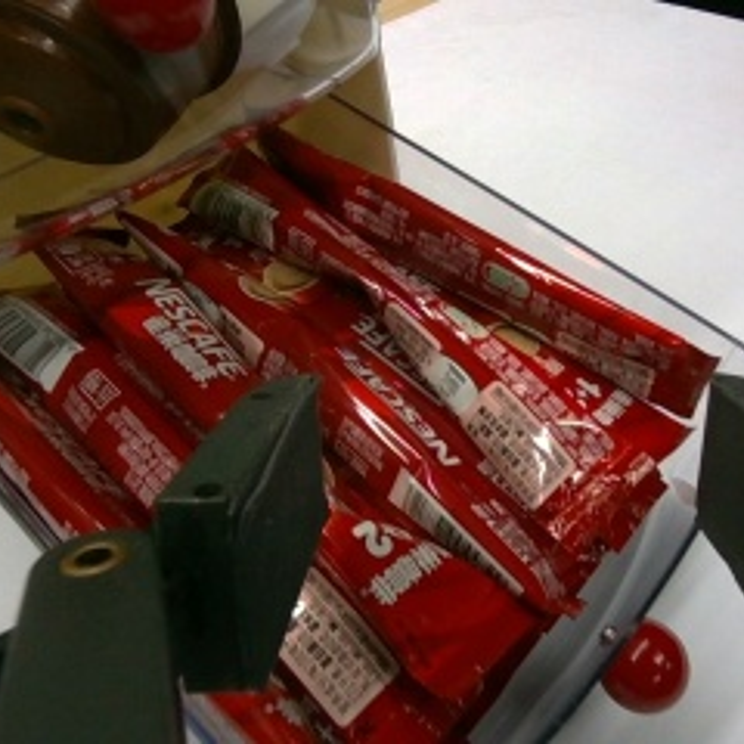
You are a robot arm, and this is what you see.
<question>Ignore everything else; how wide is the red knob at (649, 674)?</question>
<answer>The breadth of the red knob at (649, 674) is about 1.3 cm.</answer>
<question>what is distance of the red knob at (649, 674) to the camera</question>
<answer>The camera sees the red knob at (649, 674) at a depth of 12.4 cm.</answer>
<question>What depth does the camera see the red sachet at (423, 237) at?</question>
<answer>The camera's distance to the red sachet at (423, 237) comes out to 17.3 cm.</answer>
